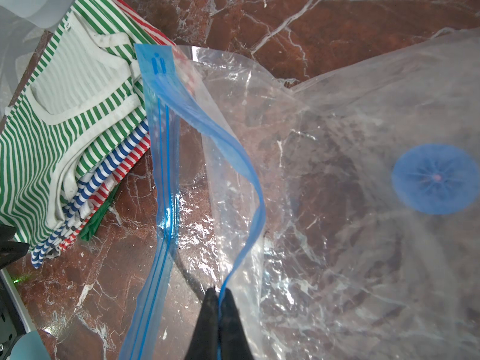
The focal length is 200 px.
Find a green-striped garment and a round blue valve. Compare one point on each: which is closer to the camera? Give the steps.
Green-striped garment: pixel (78, 109), depth ≈ 23.5 cm
Round blue valve: pixel (436, 175), depth ≈ 16.3 cm
Compare the depths: 16.3 < 23.5
Closer to the camera: round blue valve
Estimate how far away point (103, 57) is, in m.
0.217
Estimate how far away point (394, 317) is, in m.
0.164
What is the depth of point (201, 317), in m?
0.075
